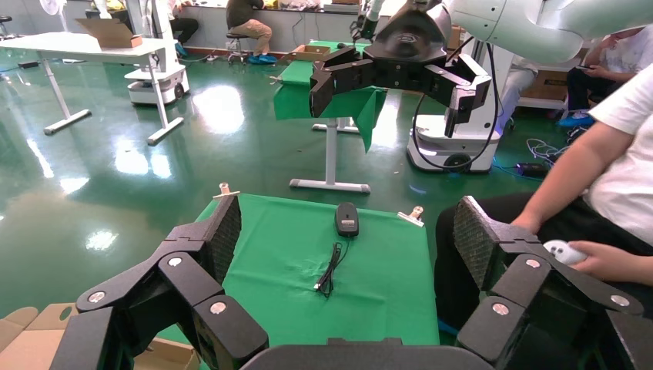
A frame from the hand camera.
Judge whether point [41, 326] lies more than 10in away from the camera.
Yes.
